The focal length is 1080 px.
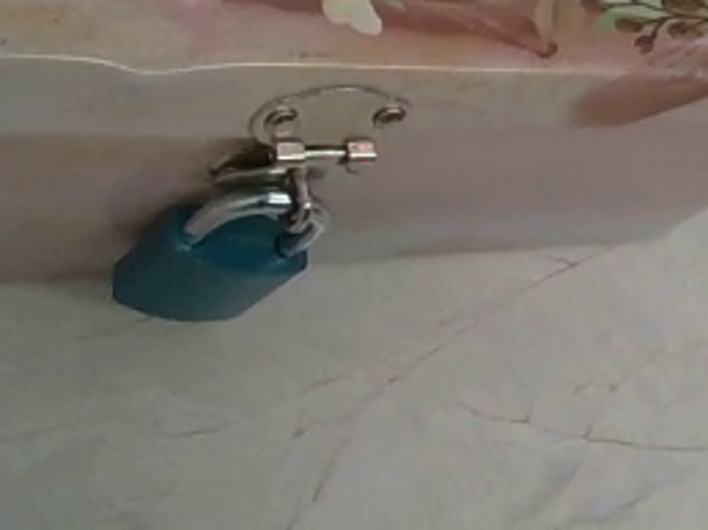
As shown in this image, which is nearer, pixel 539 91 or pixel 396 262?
pixel 539 91

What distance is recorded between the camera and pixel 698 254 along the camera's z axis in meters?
0.261

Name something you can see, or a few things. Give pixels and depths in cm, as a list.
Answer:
- padlock (207,254): 17.7 cm

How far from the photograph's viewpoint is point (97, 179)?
0.163 m

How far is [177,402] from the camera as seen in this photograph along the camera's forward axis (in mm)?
206

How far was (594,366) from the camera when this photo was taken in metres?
0.239

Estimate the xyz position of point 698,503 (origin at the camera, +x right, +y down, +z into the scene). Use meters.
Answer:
(0.076, 0.053, 0.236)

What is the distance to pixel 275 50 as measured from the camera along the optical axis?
0.450 feet

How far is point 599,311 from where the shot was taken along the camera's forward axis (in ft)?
0.802

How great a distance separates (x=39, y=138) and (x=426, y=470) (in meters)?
0.108

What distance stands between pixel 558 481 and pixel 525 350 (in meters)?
0.028

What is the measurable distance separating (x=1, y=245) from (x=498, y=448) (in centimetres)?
10.5

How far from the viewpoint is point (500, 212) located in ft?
0.699

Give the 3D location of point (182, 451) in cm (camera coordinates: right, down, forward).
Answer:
(-3.0, 3.3, 20.4)

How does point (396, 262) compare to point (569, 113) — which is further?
point (396, 262)

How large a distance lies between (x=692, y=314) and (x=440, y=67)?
134 millimetres

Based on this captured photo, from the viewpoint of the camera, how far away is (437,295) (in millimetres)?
232

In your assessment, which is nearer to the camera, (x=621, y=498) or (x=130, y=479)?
(x=130, y=479)
